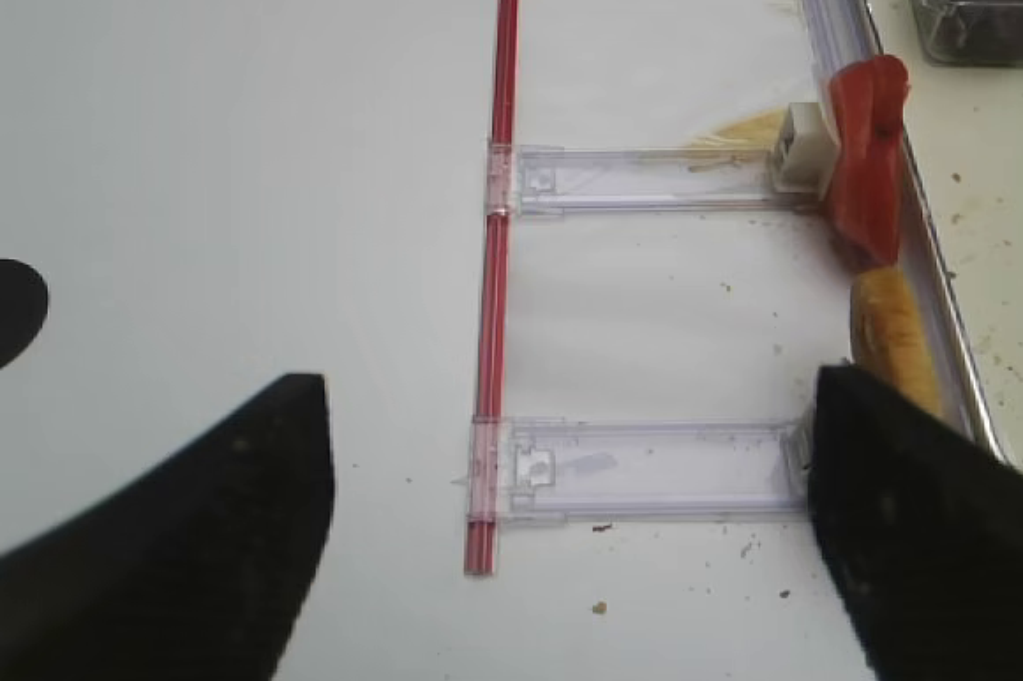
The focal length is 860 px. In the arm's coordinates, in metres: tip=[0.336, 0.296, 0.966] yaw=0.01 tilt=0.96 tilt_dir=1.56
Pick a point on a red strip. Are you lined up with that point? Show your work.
Red strip: pixel (496, 237)
Where the gripper would land if lowered vertically: (551, 655)
Error right in the picture ~ -0.025 m
Error up in the picture ~ 0.171 m
Picture right, in the arm's axes = (cos(yaw), sin(yaw)) = (cos(0.01), sin(0.01)) = (1.000, 0.010)
Picture up, in the arm's axes = (-sin(yaw), cos(yaw)) = (-0.010, 1.000)
Move = error right * picture right + error up * picture up = -0.025 * (1.000, 0.010) + 0.171 * (-0.010, 1.000) = (-0.027, 0.171) m
Target = tip + move = (0.336, 0.296) + (-0.027, 0.171) = (0.309, 0.467) m
Distance to move = sqrt((-0.027)**2 + 0.171**2) = 0.173 m
Lined up (within 0.02 m)? 0.173 >= 0.02, so no
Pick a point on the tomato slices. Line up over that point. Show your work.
Tomato slices: pixel (866, 159)
Where the gripper would land if lowered vertically: (551, 655)
Error right in the picture ~ 0.124 m
Error up in the picture ~ 0.169 m
Picture right, in the arm's axes = (cos(yaw), sin(yaw)) = (cos(0.01), sin(0.01)) = (1.000, 0.010)
Picture up, in the arm's axes = (-sin(yaw), cos(yaw)) = (-0.010, 1.000)
Move = error right * picture right + error up * picture up = 0.124 * (1.000, 0.010) + 0.169 * (-0.010, 1.000) = (0.122, 0.170) m
Target = tip + move = (0.336, 0.296) + (0.122, 0.170) = (0.458, 0.466) m
Distance to move = sqrt(0.122**2 + 0.170**2) = 0.209 m
Lined up before the move (within 0.02 m)? 0.209 >= 0.02, so no
